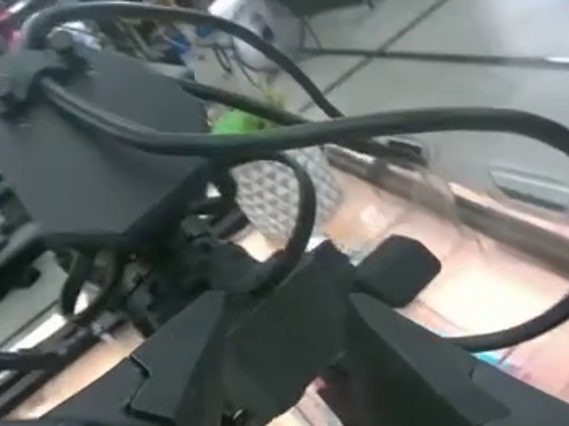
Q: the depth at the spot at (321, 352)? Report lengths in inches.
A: About 7 inches.
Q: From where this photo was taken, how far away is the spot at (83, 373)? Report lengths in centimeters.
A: About 71 centimeters.
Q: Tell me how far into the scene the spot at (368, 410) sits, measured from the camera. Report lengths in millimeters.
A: About 92 millimeters.
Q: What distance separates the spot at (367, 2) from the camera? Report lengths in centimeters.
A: About 445 centimeters.
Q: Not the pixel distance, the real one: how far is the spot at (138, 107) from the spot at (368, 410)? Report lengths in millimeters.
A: About 117 millimeters.
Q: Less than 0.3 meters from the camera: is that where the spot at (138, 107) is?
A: Yep.
